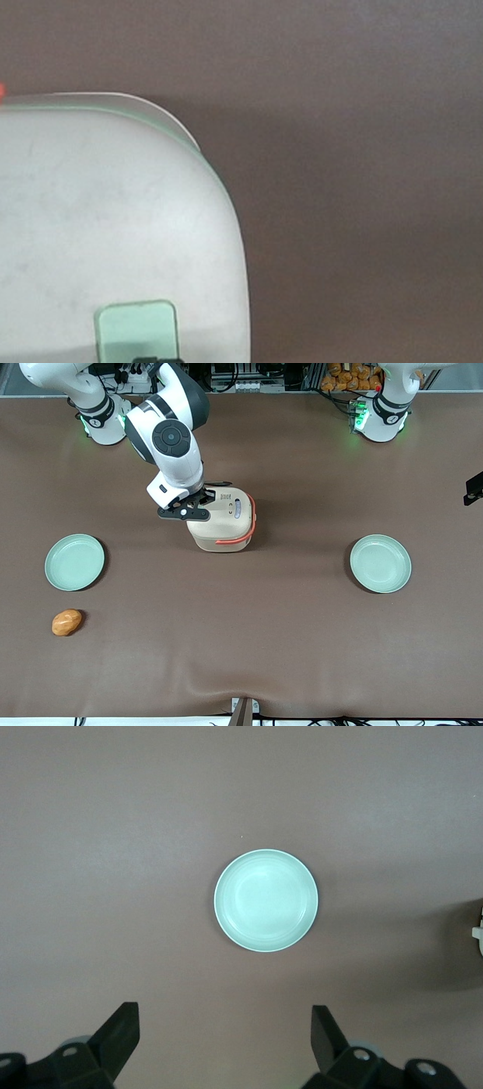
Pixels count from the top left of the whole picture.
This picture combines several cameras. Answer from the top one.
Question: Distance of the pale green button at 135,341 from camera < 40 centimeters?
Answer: yes

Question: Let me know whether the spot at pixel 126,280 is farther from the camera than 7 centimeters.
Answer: yes

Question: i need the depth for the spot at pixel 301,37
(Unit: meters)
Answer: 0.336 meters

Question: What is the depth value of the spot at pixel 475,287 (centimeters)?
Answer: 39.1 centimeters

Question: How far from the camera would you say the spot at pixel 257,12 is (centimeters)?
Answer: 32.9 centimeters

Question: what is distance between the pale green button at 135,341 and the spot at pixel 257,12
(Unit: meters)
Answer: 0.225 meters

